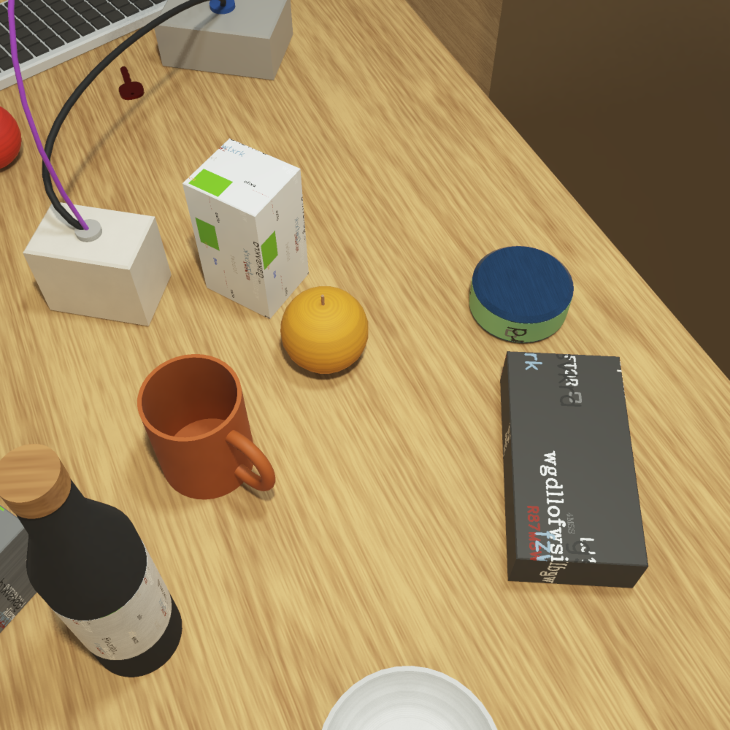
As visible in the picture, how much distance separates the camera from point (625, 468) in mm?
600

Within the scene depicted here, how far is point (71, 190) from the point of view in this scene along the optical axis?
820 mm

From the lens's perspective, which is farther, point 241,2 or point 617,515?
point 241,2

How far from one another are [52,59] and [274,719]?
0.732 m

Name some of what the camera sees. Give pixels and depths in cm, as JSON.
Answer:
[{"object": "bottle", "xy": [90, 566], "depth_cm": 43.4}]

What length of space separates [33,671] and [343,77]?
659mm

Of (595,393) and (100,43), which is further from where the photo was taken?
(100,43)

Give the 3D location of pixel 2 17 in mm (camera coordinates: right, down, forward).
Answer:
(-408, -391, 954)

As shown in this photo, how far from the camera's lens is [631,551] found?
56.5 centimetres

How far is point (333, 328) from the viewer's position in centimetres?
64.8

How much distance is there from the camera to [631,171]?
4.180 ft

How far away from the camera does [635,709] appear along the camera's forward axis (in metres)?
0.547

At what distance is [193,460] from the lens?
1.909 ft

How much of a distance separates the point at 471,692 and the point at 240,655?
155mm

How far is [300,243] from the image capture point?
716mm

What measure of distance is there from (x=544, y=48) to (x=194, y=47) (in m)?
0.689

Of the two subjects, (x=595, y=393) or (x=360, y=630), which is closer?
(x=360, y=630)

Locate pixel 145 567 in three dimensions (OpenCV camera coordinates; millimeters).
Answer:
(-124, 115, 480)
